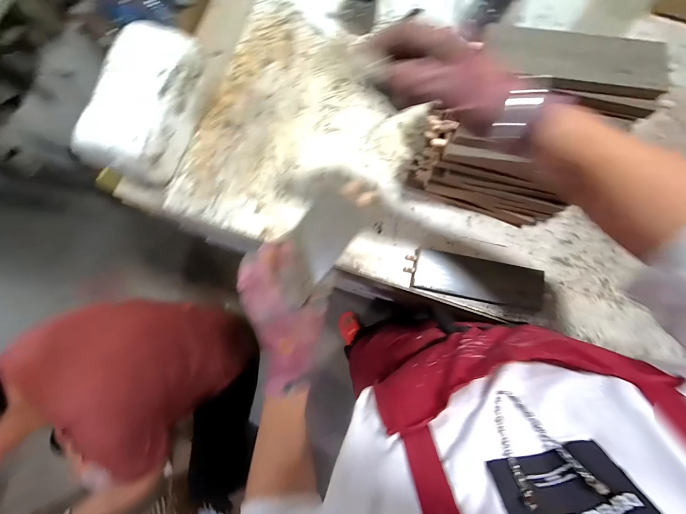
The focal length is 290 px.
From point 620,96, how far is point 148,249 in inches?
67.15

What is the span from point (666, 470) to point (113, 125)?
26.64 inches

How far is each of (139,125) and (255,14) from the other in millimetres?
354

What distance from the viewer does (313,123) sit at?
54.4 centimetres

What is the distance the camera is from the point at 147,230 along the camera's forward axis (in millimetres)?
1452

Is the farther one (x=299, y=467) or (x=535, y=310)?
(x=535, y=310)

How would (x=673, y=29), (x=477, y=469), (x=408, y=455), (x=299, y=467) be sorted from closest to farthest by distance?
(x=477, y=469) → (x=408, y=455) → (x=299, y=467) → (x=673, y=29)

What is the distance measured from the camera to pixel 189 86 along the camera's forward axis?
20.11 inches

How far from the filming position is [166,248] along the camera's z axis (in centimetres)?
149.6

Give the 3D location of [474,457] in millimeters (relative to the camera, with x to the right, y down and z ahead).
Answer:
(91, 139, 203)

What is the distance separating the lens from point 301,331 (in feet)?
1.133

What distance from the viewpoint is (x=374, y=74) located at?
26.2 cm

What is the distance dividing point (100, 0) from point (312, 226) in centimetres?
145.6

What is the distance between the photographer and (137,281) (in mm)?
1430

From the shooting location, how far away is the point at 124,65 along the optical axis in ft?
1.517

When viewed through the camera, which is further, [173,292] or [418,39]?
[173,292]

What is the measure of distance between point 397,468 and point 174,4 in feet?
4.962

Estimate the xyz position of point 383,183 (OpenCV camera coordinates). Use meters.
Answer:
(0.072, -0.131, 0.520)

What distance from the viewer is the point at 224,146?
547 millimetres

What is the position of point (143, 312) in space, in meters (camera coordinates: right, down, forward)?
(-0.524, 0.147, 0.771)

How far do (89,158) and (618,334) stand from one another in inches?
34.31

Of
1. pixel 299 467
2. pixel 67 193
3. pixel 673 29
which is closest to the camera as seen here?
pixel 299 467

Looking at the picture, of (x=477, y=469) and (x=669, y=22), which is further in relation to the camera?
(x=669, y=22)
